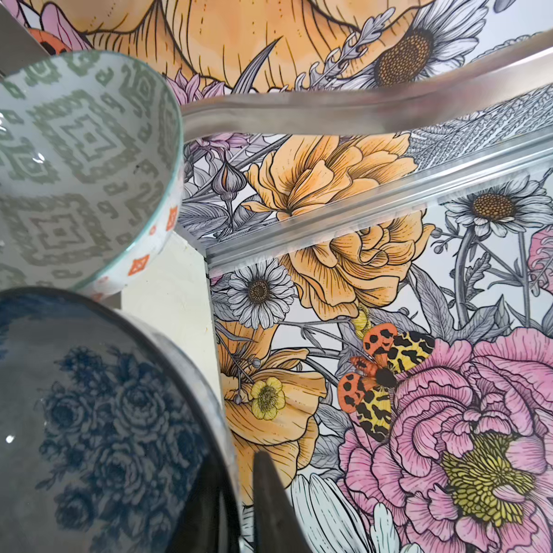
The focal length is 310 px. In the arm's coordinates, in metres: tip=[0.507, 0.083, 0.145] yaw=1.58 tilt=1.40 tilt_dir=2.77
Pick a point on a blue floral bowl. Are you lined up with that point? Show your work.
Blue floral bowl: at (51, 420)
Where the gripper would land if it went straight down: (34, 492)
Gap right in the image ~ -0.009 m, after correcting for the viewing angle (in raw pixels, the point is right of the landing spot)
Gap up in the image ~ 0.022 m
Image right, in the arm's axes = (cos(yaw), sin(yaw)) = (cos(1.58), sin(1.58)) = (-0.009, 1.000)
Image up, in the arm's axes = (-sin(yaw), cos(yaw)) = (-1.000, -0.009)
Move = gap right * image right + gap up * image up = -0.009 * (-0.009, 1.000) + 0.022 * (-1.000, -0.009) = (-0.022, -0.009) m
Target = tip + move = (0.507, 0.083) + (-0.022, -0.009) = (0.485, 0.074) m
Length of the move = sqrt((-0.022)**2 + (-0.009)**2) = 0.024 m
Lined up (within 0.02 m)? 0.024 >= 0.02, so no
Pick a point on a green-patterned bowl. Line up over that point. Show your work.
Green-patterned bowl: at (51, 173)
Where the gripper would land if it went straight down: (34, 492)
Gap right in the image ~ -0.052 m, after correcting for the viewing angle (in raw pixels, the point is right of the landing spot)
Gap up in the image ~ 0.133 m
Image right, in the arm's axes = (cos(yaw), sin(yaw)) = (cos(1.58), sin(1.58)) = (-0.009, 1.000)
Image up, in the arm's axes = (-sin(yaw), cos(yaw)) = (-1.000, -0.009)
Move = gap right * image right + gap up * image up = -0.052 * (-0.009, 1.000) + 0.133 * (-1.000, -0.009) = (-0.133, -0.053) m
Target = tip + move = (0.507, 0.083) + (-0.133, -0.053) = (0.374, 0.030) m
Length of the move = sqrt((-0.133)**2 + (-0.053)**2) = 0.143 m
Lined up before moving (within 0.02 m)? 0.143 >= 0.02, so no
